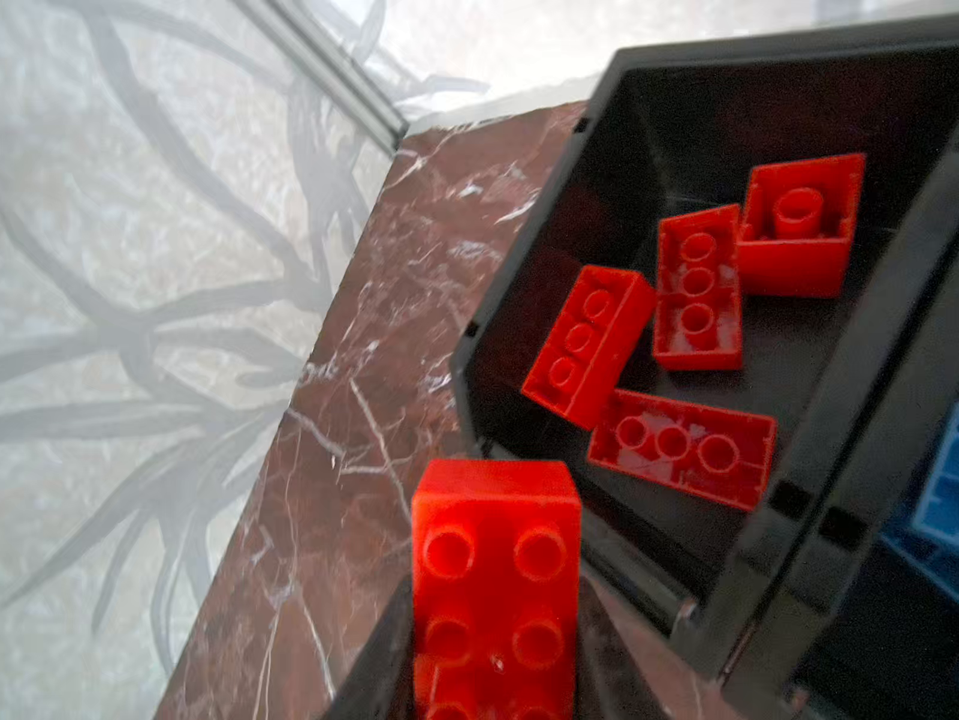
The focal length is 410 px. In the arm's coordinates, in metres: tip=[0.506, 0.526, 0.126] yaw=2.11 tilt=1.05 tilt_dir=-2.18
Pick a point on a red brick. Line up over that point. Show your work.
Red brick: pixel (493, 561)
Where the gripper would land: (608, 585)
Offset right in the image ≈ 0.014 m (measured parallel to the ground, though from here the point appears left of the landing spot)
Offset up in the image ≈ 0.007 m
Image right, in the arm's axes = (cos(yaw), sin(yaw)) = (cos(2.11), sin(2.11)) = (-0.513, 0.858)
Image up, in the arm's axes = (-sin(yaw), cos(yaw)) = (-0.858, -0.513)
Move = offset right * image right + offset up * image up = 0.014 * (-0.513, 0.858) + 0.007 * (-0.858, -0.513) = (-0.013, 0.008) m
Goal = tip + move = (0.506, 0.526) + (-0.013, 0.008) = (0.493, 0.534) m
Distance to move = sqrt((-0.013)^2 + 0.008^2) = 0.015 m
Already lined up (within 0.02 m)? 0.015 < 0.02, so yes
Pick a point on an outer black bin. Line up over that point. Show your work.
Outer black bin: pixel (769, 99)
Where the gripper would land: (608, 585)
Offset right in the image ≈ 0.087 m
Offset up in the image ≈ 0.142 m
Image right, in the arm's axes = (cos(yaw), sin(yaw)) = (cos(2.11), sin(2.11)) = (-0.513, 0.858)
Image up, in the arm's axes = (-sin(yaw), cos(yaw)) = (-0.858, -0.513)
Move = offset right * image right + offset up * image up = 0.087 * (-0.513, 0.858) + 0.142 * (-0.858, -0.513) = (-0.166, 0.002) m
Goal = tip + move = (0.506, 0.526) + (-0.166, 0.002) = (0.340, 0.528) m
Distance to move = sqrt((-0.166)^2 + 0.002^2) = 0.166 m
Already lined up (within 0.02 m)? 0.166 >= 0.02, so no
